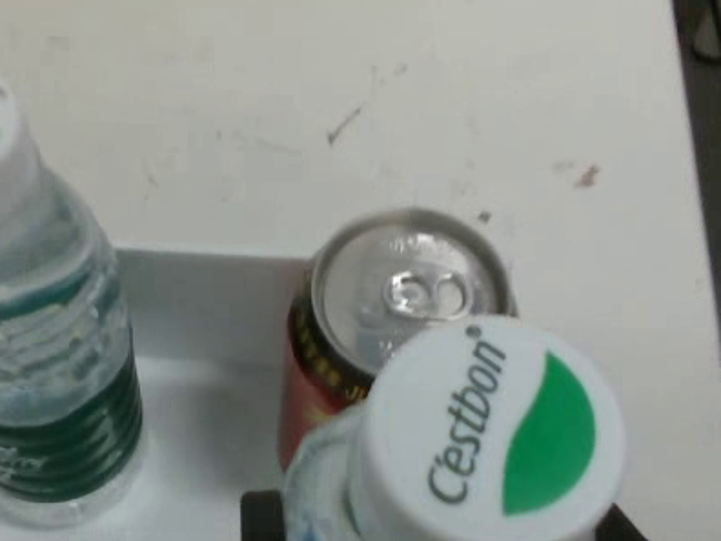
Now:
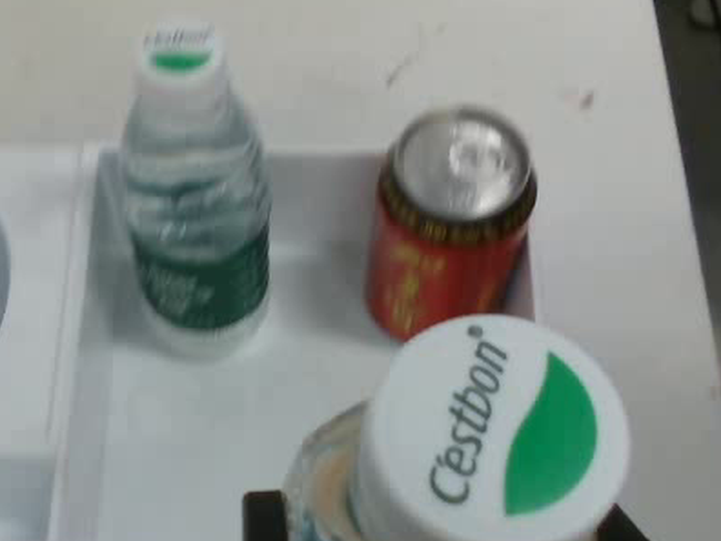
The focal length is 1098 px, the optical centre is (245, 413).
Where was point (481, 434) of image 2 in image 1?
moved
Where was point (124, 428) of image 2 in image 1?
out of view
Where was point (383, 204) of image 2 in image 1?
[294, 348]
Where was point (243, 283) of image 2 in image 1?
[95, 442]
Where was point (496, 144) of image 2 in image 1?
[460, 269]
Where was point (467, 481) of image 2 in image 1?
moved
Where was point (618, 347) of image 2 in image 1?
hidden
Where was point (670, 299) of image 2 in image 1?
[693, 459]
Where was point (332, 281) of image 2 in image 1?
[240, 415]
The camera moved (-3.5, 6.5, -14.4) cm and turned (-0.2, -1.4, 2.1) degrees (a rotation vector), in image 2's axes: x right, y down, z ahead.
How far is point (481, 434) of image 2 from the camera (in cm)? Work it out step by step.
In image 1: it moved, so can't triangulate
Depth ≈ 14.7 cm
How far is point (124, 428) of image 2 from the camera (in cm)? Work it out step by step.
In image 1: out of view, so can't triangulate
Depth ≈ 51.5 cm
